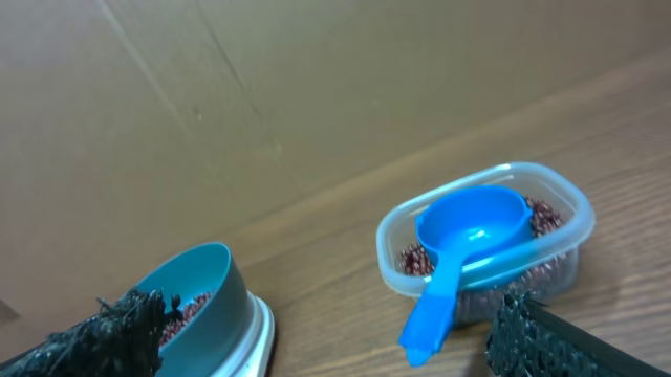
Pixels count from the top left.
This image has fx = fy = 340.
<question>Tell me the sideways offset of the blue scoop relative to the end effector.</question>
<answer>right 12.9 cm</answer>
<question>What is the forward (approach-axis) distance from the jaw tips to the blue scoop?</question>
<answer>~19.8 cm</answer>
